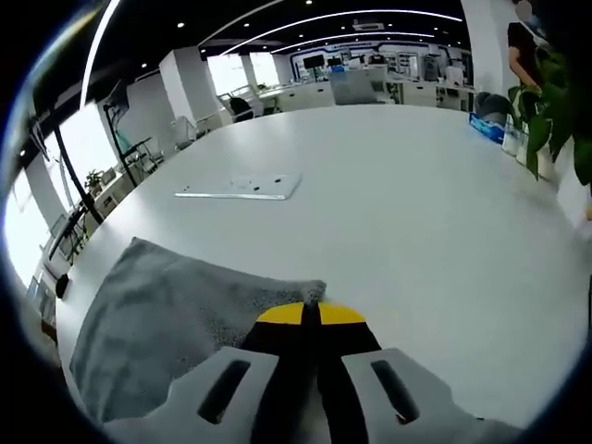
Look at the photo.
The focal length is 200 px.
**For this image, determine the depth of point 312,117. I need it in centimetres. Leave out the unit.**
58.5

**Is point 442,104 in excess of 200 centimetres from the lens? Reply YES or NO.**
YES

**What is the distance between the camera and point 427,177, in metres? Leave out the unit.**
0.222

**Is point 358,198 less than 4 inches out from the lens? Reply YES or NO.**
NO

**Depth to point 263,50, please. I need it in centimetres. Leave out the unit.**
471.1

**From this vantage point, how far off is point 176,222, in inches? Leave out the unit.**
10.7

